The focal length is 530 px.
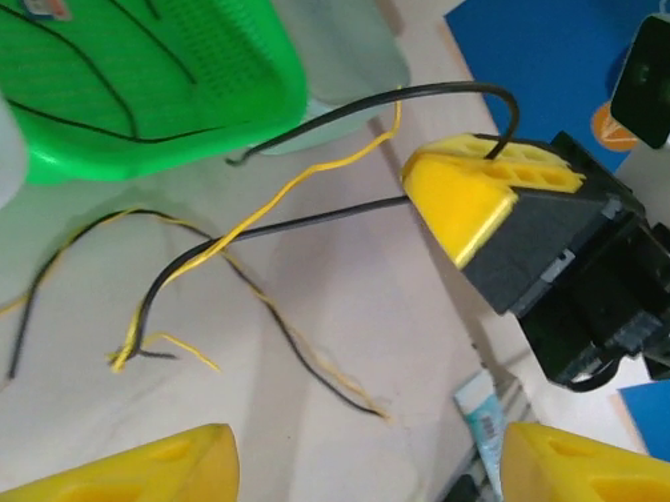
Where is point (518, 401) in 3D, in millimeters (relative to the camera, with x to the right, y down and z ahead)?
(260, 213, 725)

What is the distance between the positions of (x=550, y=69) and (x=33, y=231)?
1.869ft

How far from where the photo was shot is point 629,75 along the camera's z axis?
0.659 ft

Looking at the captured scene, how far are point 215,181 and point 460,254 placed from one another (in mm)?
332

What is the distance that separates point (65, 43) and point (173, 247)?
0.175 meters

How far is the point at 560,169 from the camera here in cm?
19.4

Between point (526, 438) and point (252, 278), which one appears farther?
point (252, 278)

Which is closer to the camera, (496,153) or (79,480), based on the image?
(79,480)

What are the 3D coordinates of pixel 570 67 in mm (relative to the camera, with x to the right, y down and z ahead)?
(280, -218, 607)

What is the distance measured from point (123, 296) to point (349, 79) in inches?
11.74

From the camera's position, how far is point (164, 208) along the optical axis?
0.426 meters

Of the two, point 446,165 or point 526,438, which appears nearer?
point 526,438

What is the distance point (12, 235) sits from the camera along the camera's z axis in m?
0.339

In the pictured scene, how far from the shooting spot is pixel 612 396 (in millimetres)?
675

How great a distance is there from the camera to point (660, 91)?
185mm

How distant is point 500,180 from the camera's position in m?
0.179

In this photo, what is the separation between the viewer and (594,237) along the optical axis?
194 millimetres
